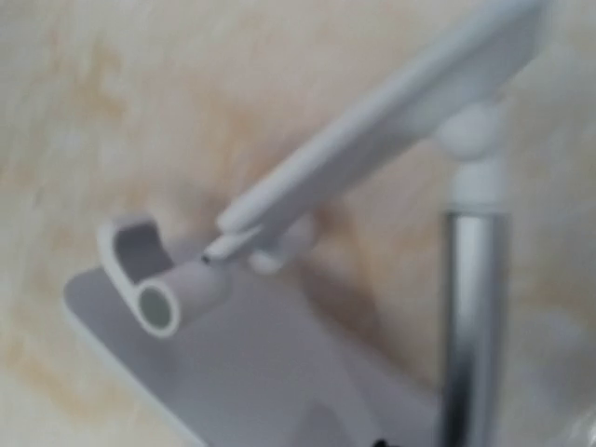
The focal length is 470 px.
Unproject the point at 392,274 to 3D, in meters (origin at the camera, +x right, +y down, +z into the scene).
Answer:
(0.032, 0.016, 0.152)

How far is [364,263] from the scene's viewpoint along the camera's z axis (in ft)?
0.51

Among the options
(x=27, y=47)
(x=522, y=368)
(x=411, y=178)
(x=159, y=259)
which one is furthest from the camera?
(x=27, y=47)

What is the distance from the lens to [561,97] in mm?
162

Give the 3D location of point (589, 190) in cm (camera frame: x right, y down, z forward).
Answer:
(10.5, -1.2, 15.1)

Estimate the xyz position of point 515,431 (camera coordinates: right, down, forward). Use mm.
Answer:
(69, 65, 133)

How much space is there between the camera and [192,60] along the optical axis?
187 millimetres

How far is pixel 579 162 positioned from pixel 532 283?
4.9cm

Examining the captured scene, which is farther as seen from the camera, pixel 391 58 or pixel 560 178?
pixel 391 58

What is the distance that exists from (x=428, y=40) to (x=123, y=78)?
12.6cm

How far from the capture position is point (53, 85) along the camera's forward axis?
19.5 centimetres

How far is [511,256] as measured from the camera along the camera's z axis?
0.15 meters

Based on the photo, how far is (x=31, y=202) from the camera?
0.18m

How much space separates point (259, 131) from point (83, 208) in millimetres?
74

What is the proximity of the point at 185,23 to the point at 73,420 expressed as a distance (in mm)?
164

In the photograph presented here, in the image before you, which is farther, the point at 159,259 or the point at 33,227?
the point at 33,227

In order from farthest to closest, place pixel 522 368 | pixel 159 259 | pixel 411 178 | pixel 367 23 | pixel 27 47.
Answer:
pixel 27 47 → pixel 367 23 → pixel 411 178 → pixel 522 368 → pixel 159 259

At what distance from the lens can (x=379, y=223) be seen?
0.16 m

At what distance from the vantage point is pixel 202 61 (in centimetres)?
18.6

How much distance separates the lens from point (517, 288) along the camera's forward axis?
145mm

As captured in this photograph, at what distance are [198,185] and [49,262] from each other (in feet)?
0.21

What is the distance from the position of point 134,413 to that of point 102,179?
8.8 cm

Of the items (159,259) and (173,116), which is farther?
(173,116)
